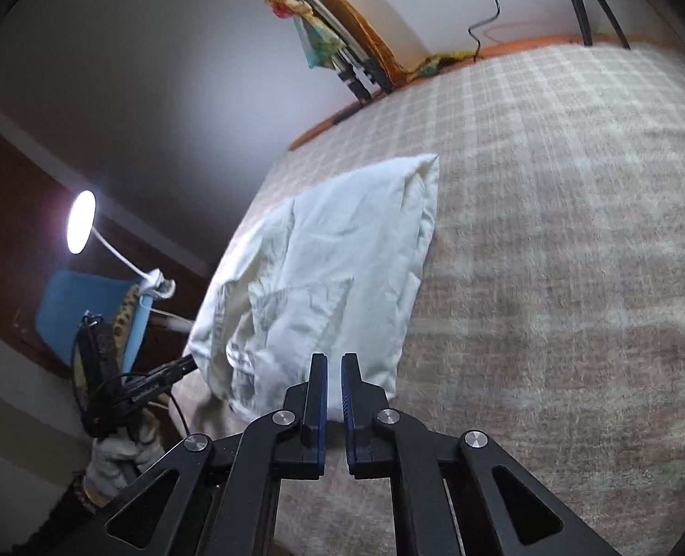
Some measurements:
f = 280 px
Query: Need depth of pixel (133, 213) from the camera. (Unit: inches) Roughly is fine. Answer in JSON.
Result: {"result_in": 46}
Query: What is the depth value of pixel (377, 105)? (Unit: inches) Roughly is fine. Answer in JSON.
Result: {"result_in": 16}
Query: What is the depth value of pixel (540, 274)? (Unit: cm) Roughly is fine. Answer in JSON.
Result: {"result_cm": 12}
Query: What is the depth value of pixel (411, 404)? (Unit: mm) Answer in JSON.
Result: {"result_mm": 130}
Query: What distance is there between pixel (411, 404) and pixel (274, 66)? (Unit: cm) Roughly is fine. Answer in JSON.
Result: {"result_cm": 61}
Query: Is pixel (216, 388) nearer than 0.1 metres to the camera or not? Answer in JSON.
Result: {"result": false}
